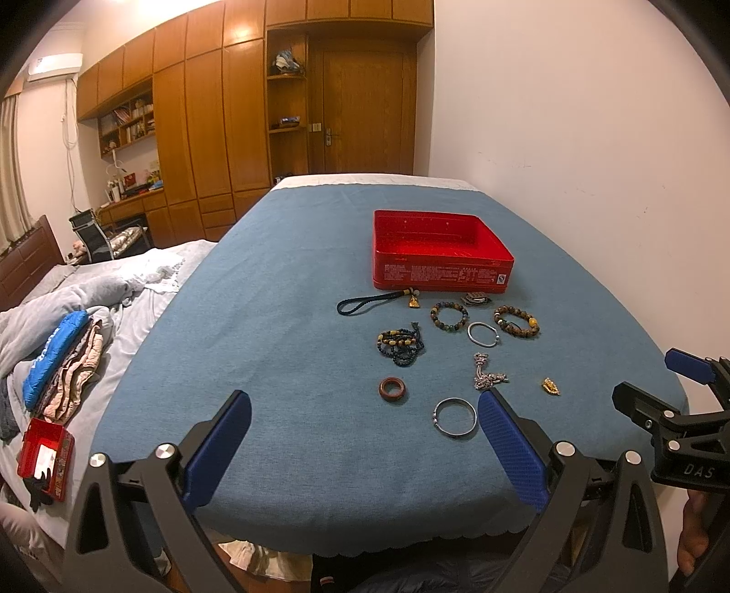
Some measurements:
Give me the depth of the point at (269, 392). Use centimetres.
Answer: In camera coordinates, the point at (269, 392) has a depth of 30.1 centimetres.
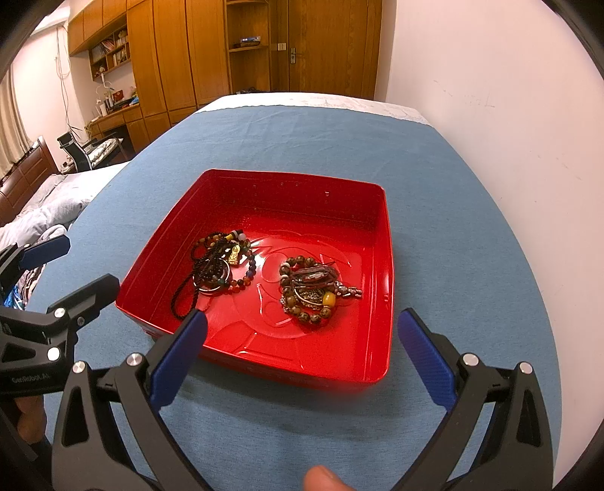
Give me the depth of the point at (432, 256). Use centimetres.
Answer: In camera coordinates, the point at (432, 256) has a depth of 28.8 centimetres.
